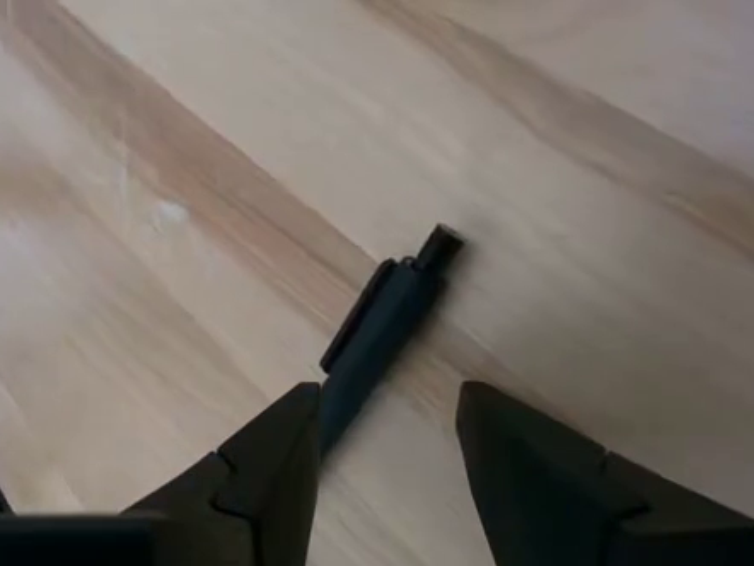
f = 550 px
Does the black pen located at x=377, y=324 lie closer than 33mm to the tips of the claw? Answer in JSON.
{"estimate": true}

